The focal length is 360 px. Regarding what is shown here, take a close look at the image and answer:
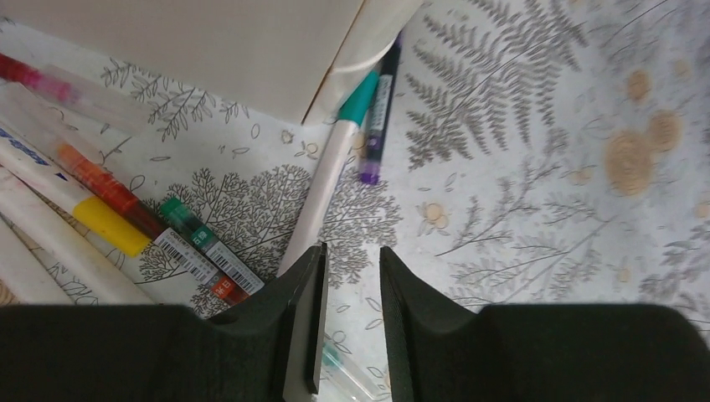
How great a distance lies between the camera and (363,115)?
0.191 meters

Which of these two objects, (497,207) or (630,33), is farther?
(630,33)

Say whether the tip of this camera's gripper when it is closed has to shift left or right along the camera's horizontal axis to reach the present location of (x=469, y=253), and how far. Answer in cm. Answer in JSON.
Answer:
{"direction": "right", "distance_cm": 6.9}

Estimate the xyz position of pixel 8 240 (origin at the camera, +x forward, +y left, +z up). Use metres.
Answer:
(0.146, 0.142, -0.015)

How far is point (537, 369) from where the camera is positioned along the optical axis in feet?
0.100

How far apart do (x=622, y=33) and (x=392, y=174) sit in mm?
201

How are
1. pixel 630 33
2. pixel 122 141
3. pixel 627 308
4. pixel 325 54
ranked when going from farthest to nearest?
pixel 630 33, pixel 122 141, pixel 325 54, pixel 627 308

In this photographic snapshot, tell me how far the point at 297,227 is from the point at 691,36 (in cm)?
32.2

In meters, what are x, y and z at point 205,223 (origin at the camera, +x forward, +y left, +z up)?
(0.174, 0.073, -0.009)

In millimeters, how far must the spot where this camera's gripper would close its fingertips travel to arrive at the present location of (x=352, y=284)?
50

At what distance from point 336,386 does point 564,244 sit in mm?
167

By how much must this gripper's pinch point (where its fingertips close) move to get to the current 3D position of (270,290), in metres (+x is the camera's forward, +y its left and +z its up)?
(-0.055, 0.021, -0.004)

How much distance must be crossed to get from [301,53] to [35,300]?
0.146 metres

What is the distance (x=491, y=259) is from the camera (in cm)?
21.6

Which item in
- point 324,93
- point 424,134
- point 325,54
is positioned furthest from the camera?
point 424,134

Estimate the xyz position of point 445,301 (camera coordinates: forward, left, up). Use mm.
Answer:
(86, -21, -23)

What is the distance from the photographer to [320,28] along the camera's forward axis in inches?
3.67

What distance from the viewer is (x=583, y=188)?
0.775 feet

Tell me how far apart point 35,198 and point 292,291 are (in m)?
0.134

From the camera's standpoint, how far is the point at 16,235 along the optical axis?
0.488ft

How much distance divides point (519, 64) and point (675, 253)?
0.181 meters

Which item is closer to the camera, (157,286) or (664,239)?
(157,286)

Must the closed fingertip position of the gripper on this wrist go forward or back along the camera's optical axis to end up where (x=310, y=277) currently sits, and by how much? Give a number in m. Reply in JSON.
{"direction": "back", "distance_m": 0.045}

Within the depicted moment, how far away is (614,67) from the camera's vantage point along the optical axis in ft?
0.806

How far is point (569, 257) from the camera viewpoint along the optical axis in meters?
0.232

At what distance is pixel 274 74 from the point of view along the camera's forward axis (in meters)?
0.129
